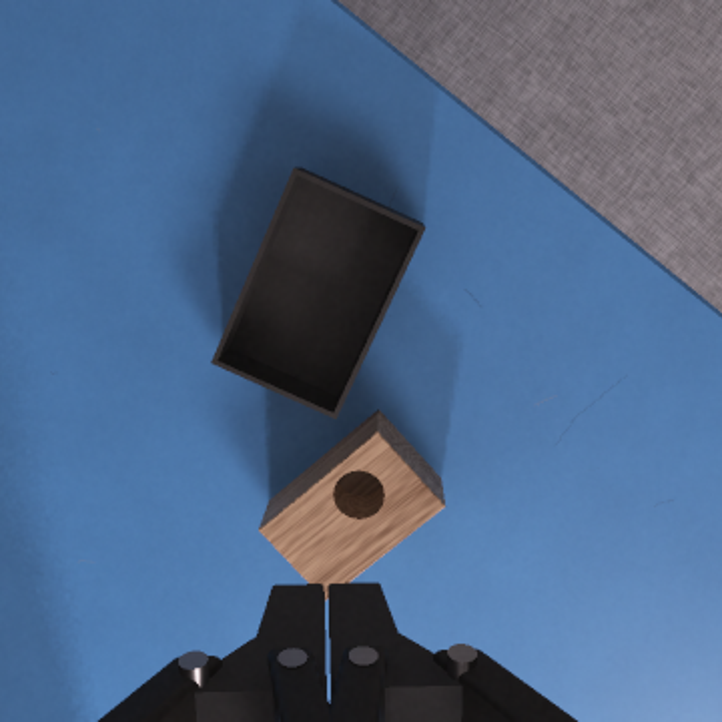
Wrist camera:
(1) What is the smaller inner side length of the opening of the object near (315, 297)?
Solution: ~5 centimetres
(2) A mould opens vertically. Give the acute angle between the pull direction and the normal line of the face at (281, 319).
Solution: ~0°
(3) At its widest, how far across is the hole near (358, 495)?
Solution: ~2 centimetres
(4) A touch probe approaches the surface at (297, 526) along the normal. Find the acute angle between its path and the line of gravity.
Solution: ~0°
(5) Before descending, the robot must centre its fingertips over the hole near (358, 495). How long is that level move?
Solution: ~6 centimetres
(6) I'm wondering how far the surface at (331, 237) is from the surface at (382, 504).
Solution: ~12 centimetres
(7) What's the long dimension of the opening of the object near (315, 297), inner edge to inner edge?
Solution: ~8 centimetres
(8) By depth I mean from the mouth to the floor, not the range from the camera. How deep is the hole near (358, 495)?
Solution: ~3 centimetres
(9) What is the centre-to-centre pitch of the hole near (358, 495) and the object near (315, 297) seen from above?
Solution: ~8 centimetres
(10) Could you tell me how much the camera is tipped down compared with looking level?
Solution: ~77°
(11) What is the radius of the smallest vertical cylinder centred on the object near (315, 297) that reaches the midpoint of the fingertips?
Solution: ~3 centimetres
